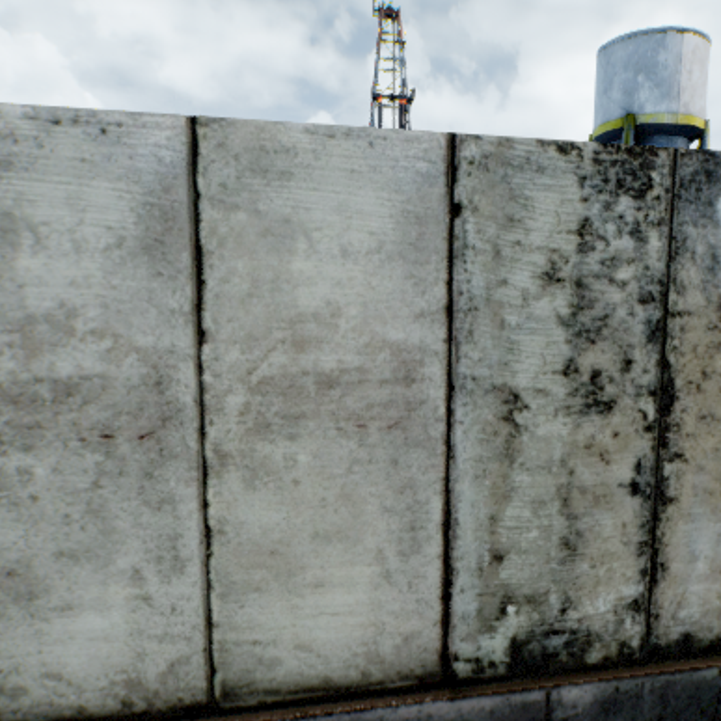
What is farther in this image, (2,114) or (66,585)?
(66,585)

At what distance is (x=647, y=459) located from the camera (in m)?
3.22

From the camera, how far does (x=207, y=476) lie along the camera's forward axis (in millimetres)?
3013

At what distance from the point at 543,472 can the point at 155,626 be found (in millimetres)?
2137

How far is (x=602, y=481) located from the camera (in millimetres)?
3211

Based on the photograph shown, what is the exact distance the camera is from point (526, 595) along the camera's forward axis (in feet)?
10.6

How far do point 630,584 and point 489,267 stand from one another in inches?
79.2

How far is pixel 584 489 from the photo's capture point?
3205mm

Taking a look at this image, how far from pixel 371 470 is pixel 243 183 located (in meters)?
1.54

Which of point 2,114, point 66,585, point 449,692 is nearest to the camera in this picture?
point 2,114

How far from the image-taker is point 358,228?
296 centimetres

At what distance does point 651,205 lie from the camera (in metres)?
3.08

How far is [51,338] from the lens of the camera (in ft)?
9.48

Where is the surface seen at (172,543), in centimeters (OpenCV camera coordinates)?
(-91, 90, 303)

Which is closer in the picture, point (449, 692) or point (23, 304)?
point (23, 304)

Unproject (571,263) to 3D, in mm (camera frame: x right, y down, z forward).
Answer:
(1123, -513, 3068)

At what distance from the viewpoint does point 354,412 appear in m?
3.05

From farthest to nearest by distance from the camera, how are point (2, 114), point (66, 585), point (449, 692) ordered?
point (449, 692) → point (66, 585) → point (2, 114)

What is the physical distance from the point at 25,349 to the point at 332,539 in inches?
66.7

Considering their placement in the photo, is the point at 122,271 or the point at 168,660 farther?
the point at 168,660

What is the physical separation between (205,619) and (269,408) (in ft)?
3.67

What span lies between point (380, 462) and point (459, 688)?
1378mm

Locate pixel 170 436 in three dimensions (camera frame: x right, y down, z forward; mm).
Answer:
(-899, 370, 2980)
